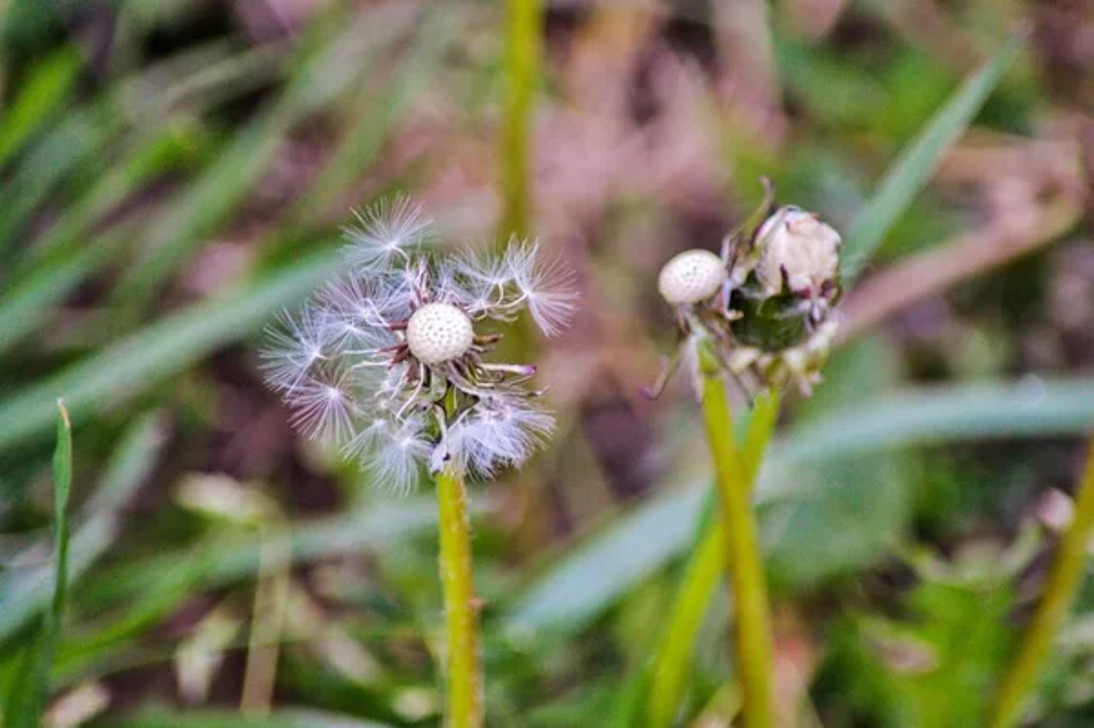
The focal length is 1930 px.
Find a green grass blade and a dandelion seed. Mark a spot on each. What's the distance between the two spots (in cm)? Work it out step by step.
Green grass blade: at (921, 161), depth ≈ 25.6 cm
Dandelion seed: at (542, 287), depth ≈ 23.1 cm
Difference across the image ≈ 5.3 cm
Depth difference = 25.6 - 23.1 = 2.5 cm
Distance = √(difference across the image² + depth difference²) = √(5.3² + 2.5²) = 5.9 cm
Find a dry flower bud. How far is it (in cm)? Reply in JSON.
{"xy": [797, 252], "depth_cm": 20.7}
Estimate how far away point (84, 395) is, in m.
0.32
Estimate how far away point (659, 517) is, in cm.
32.0
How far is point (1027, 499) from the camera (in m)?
0.37
